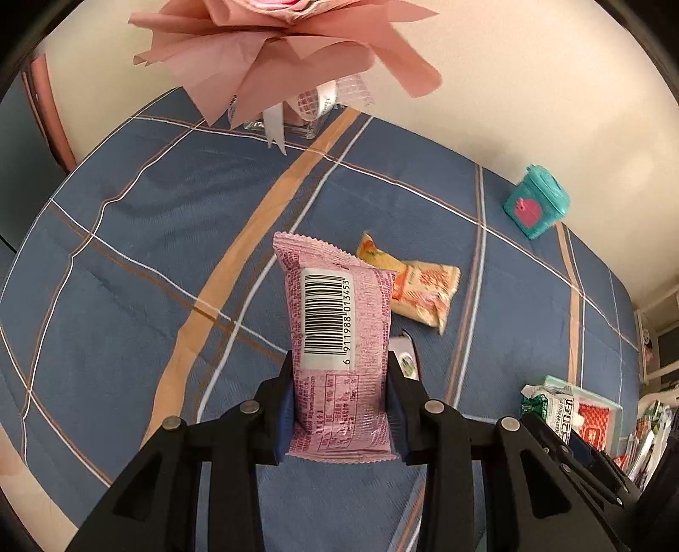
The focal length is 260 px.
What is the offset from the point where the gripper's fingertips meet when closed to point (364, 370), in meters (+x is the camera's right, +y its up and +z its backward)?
(0.010, 0.005, 0.036)

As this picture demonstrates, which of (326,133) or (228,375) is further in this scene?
(326,133)

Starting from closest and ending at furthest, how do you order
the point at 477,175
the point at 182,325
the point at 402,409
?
the point at 402,409, the point at 182,325, the point at 477,175

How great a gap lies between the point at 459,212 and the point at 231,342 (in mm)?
289

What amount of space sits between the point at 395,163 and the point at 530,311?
25.5 cm

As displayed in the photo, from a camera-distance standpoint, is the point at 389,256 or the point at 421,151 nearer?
the point at 389,256

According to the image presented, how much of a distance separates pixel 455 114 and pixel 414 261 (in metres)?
0.277

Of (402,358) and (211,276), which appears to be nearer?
(402,358)

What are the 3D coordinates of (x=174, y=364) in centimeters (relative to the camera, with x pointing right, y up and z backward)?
(-12.9, -5.8, -17.0)

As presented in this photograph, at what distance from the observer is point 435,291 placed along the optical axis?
0.204 m

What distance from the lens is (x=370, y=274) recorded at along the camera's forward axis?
0.110 meters

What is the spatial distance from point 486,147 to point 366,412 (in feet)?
1.448

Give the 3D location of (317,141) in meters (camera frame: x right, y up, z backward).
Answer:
(-0.028, 0.199, -0.303)

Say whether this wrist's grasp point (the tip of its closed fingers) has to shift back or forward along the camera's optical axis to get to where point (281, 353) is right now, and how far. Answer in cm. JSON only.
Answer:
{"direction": "forward", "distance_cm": 6.2}

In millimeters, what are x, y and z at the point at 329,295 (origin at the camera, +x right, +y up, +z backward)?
(-3, -2, -100)

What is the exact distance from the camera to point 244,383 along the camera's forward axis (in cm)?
17.8

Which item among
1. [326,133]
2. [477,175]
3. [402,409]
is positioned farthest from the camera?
[477,175]

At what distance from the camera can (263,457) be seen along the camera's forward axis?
0.201 ft

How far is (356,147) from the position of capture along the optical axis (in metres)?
0.309

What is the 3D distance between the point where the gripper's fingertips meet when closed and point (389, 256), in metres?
0.105

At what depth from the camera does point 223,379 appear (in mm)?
176

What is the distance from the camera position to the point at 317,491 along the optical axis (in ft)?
0.502

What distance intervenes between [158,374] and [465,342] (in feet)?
0.892

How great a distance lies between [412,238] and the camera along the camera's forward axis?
25.7 centimetres

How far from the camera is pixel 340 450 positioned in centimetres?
9.0

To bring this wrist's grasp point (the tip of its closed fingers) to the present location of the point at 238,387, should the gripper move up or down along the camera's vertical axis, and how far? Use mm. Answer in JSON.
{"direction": "down", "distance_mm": 37}

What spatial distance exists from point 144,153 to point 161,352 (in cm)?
29.4
